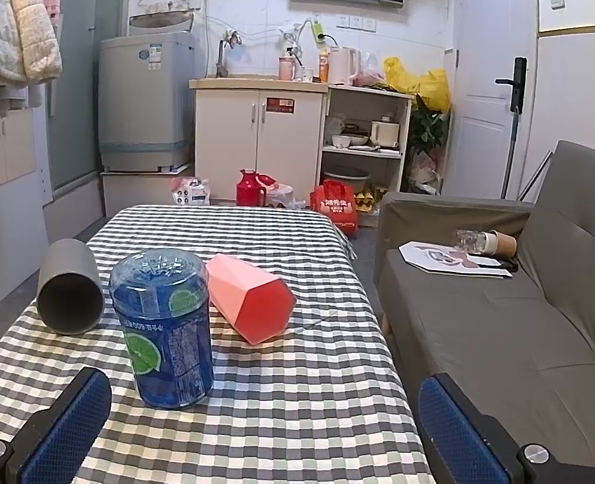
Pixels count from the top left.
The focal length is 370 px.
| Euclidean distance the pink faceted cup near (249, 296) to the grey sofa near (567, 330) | 0.87 metres |
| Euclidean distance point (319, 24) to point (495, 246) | 1.78 metres |
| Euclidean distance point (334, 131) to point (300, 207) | 0.56 metres |
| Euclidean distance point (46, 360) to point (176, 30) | 2.31 metres |
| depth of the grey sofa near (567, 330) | 0.75 metres |
